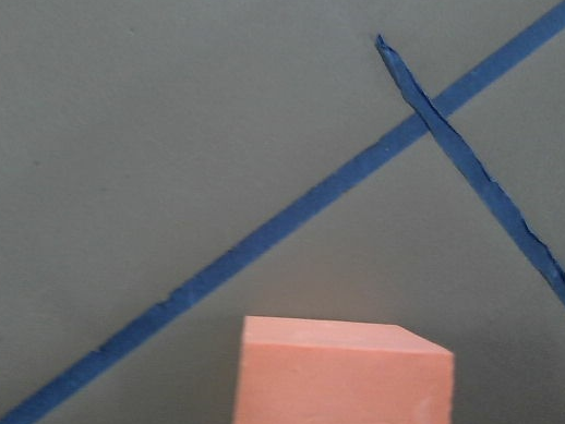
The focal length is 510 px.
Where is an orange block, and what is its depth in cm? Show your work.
Position in the image: (339, 397)
Edges: (237, 394), (449, 406)
Apparent size = sqrt((449 - 237)^2 + (406 - 394)^2) = 212 px
Real size: about 6.1 cm
Distance from the camera = focal length * real size / apparent size = 510 * 6.1 / 212 = 14.7 cm
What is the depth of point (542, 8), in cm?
21.8
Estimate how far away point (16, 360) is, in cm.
20.4
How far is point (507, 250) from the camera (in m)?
0.211
